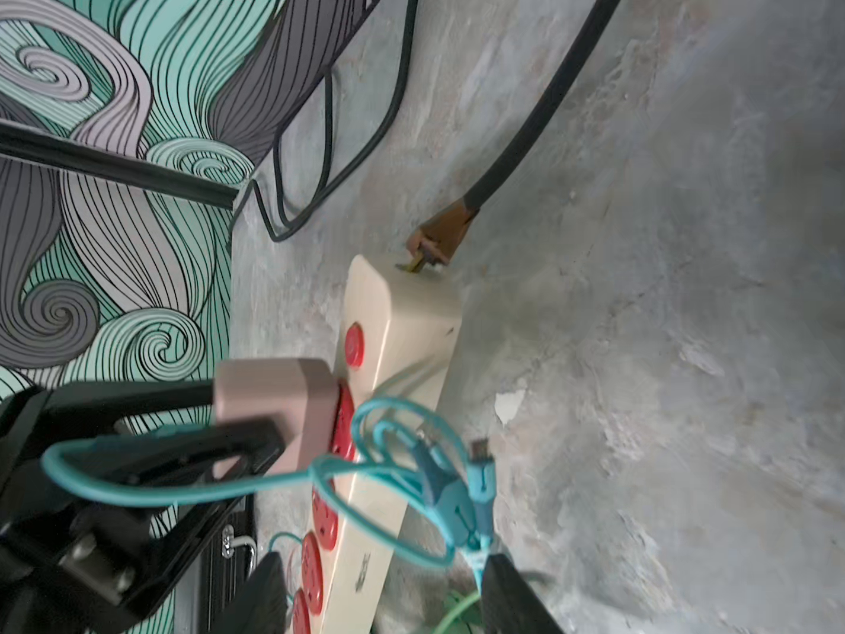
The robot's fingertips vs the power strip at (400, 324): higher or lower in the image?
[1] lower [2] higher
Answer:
1
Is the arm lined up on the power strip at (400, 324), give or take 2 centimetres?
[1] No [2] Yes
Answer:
1
